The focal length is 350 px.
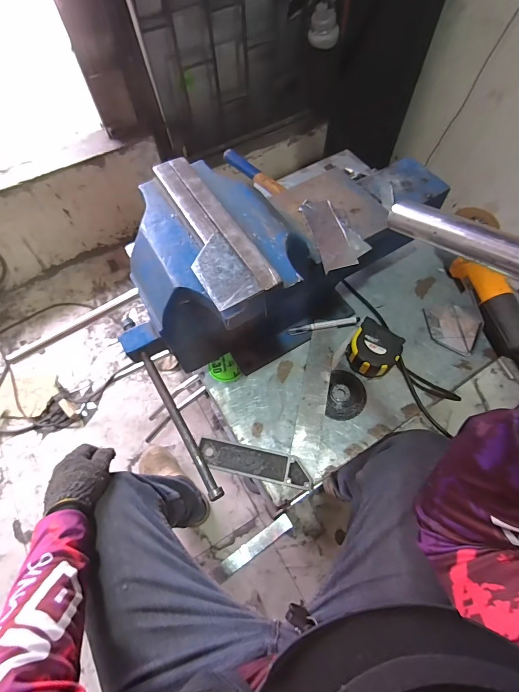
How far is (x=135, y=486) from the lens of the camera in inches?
23.27

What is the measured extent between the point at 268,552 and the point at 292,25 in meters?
1.779

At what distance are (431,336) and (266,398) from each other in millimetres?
324

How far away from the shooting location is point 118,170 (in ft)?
4.035

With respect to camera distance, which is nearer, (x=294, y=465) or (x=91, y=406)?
(x=294, y=465)

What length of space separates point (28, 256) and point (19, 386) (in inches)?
19.39

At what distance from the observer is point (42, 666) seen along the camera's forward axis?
1.018 ft

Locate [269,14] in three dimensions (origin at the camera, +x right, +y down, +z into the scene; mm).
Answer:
(32, -1118, 1164)

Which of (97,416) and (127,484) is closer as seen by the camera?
(127,484)

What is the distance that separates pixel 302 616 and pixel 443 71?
150.4 cm

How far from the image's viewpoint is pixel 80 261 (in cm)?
142.2

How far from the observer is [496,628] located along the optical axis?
253 millimetres

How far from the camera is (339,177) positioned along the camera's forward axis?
0.560m

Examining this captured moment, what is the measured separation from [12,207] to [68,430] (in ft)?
2.496

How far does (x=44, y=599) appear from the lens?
362 mm

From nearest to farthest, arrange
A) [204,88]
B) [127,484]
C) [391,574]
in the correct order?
[391,574] → [127,484] → [204,88]

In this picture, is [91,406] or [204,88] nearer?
[91,406]

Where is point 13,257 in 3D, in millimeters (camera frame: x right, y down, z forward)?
(-907, -325, 1273)

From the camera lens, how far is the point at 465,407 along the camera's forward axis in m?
1.105

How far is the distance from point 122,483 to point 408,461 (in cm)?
44.9

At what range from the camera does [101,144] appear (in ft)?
3.853

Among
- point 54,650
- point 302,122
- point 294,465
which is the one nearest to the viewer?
point 54,650

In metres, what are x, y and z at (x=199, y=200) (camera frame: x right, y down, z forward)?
(-0.076, -0.183, 0.435)
